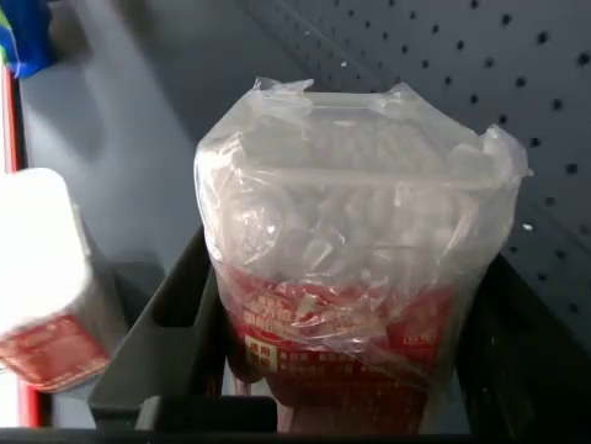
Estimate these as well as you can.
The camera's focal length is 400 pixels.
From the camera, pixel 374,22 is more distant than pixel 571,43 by thirteen centimetres.
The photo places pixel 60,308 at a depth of eighteen centimetres.
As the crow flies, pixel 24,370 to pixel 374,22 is thirty-three centimetres.
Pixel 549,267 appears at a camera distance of twenty-four centimetres.
